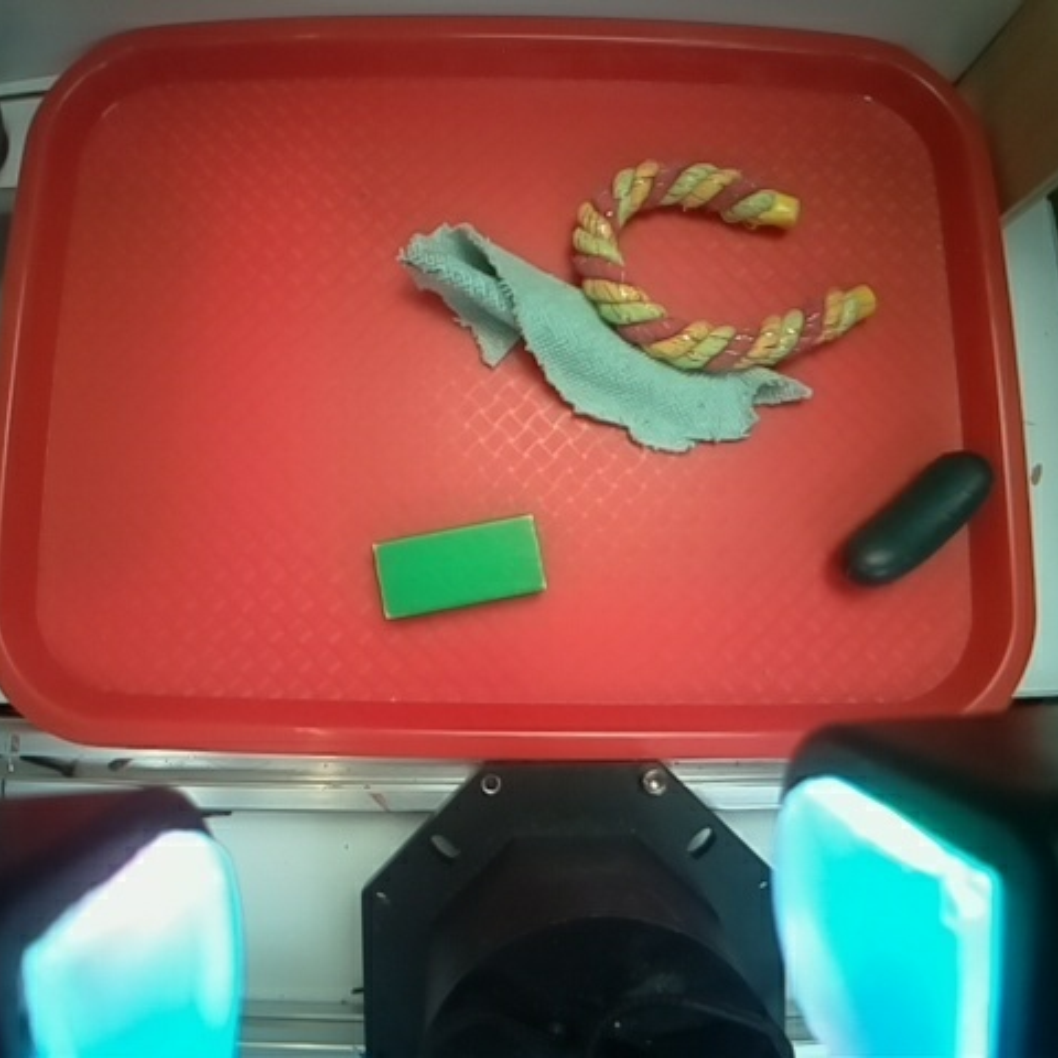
Q1. Camera's view: is leftward or rightward the way to push the plastic pickle so it ends up touching the bright green block near [459, 567]?
A: leftward
B: rightward
A1. A: leftward

Q2. If the bright green block near [459, 567] were turned to face the plastic pickle, would it be facing to the left or right in the photo?
A: right
B: left
A2. A: right

